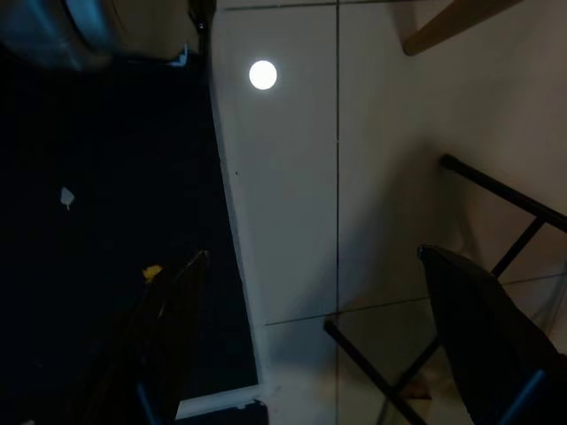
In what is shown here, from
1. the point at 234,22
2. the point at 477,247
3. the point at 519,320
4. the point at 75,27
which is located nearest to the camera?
the point at 519,320

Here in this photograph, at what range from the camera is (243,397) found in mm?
783

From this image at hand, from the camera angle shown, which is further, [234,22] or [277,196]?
[277,196]

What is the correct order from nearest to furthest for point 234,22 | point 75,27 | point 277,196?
point 75,27, point 234,22, point 277,196

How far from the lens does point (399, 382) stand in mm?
666

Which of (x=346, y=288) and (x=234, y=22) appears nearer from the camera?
(x=234, y=22)

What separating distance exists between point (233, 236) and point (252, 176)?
113 mm

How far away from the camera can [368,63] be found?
21.96 inches

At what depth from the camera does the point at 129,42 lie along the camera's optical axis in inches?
9.81

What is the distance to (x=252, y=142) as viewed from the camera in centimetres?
56.6

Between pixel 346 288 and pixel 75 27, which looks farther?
pixel 346 288

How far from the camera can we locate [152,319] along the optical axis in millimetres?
74

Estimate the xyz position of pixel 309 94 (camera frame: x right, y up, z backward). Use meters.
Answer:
(0.040, 0.177, -0.559)

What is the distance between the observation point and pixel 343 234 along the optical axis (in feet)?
2.202

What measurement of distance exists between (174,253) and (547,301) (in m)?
0.859

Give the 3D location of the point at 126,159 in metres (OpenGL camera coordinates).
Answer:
(-0.235, 0.072, -0.534)

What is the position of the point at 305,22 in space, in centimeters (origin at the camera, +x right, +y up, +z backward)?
(3.1, 27.1, -52.3)

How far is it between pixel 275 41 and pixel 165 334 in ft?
1.717

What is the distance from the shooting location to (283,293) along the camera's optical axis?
70.0 centimetres

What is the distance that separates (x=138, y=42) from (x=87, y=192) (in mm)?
357

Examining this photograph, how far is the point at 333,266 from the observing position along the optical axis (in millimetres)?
699

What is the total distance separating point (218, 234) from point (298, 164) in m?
0.180

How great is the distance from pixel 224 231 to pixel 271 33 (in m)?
0.320
